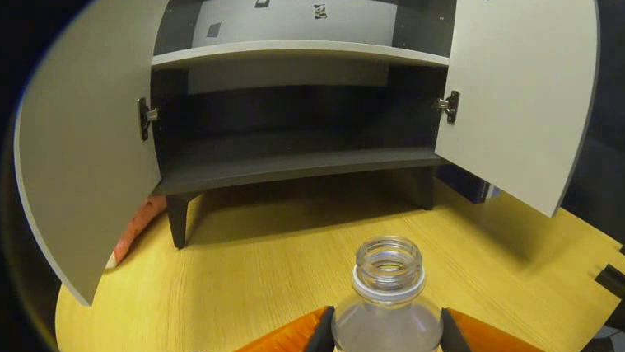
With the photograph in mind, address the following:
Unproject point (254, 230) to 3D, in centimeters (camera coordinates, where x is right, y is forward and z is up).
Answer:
(-9.5, 40.0, -9.2)

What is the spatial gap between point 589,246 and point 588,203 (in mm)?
562

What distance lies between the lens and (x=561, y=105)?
0.574ft

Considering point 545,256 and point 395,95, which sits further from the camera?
point 395,95

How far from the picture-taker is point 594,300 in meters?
0.16

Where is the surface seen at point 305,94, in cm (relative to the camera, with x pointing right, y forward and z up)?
(-2.5, 55.8, 20.2)

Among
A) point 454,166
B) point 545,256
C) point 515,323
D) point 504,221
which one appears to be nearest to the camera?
point 515,323

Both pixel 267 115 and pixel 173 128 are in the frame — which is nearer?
pixel 173 128

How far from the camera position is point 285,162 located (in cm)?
36.2

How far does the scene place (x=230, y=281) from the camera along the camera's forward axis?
0.29 meters

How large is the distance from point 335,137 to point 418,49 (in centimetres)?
28.2

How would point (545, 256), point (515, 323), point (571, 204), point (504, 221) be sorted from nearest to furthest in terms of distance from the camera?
1. point (515, 323)
2. point (545, 256)
3. point (504, 221)
4. point (571, 204)

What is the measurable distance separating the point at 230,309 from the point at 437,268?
0.865 feet

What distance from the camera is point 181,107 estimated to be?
0.47m

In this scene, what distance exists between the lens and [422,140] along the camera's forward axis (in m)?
0.46

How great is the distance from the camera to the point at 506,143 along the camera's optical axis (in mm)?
255

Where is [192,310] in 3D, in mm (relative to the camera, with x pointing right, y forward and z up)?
(-153, 247, -163)

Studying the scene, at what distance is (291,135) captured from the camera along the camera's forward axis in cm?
50.3

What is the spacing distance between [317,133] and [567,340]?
0.56 m

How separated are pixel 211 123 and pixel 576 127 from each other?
619mm

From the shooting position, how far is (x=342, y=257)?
12.96 inches

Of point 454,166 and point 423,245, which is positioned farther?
point 454,166

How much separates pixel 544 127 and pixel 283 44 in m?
0.33
